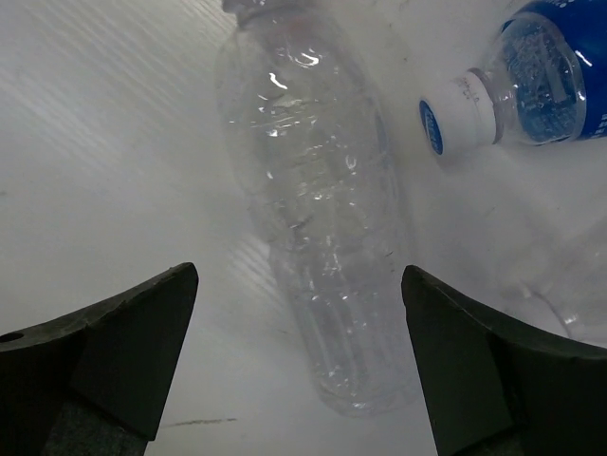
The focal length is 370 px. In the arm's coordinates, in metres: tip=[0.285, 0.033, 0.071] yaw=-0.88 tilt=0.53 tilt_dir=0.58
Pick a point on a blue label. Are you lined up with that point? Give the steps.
Blue label: at (431, 125)
Where the gripper would land: (295, 225)
Offset right in the picture ~ 0.056 m
Offset up in the picture ~ 0.055 m
Picture right, in the arm's axes = (cos(yaw), sin(yaw)) = (cos(-0.88), sin(-0.88)) = (0.637, -0.771)
Picture up, in the arm's axes = (-sin(yaw), cos(yaw)) = (0.771, 0.637)
Move = offset right * picture right + offset up * picture up = 0.056 * (0.637, -0.771) + 0.055 * (0.771, 0.637) = (0.078, -0.008) m
New position = tip + move = (0.285, 0.033) + (0.078, -0.008) = (0.363, 0.025) m
Distance to move = sqrt(0.078**2 + (-0.008)**2) = 0.078 m
Lined up (within 0.02 m)? 0.078 >= 0.02, so no
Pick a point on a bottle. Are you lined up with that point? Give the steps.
Bottle: at (536, 92)
Where the gripper would land: (295, 225)
Offset right in the picture ~ 0.094 m
Offset up in the picture ~ 0.068 m
Picture right, in the arm's axes = (cos(yaw), sin(yaw)) = (cos(-0.88), sin(-0.88)) = (0.637, -0.771)
Picture up, in the arm's axes = (-sin(yaw), cos(yaw)) = (0.771, 0.637)
Move = offset right * picture right + offset up * picture up = 0.094 * (0.637, -0.771) + 0.068 * (0.771, 0.637) = (0.112, -0.029) m
New position = tip + move = (0.285, 0.033) + (0.112, -0.029) = (0.397, 0.004) m
Distance to move = sqrt(0.112**2 + (-0.029)**2) = 0.116 m
Lined up (within 0.02 m)? 0.116 >= 0.02, so no
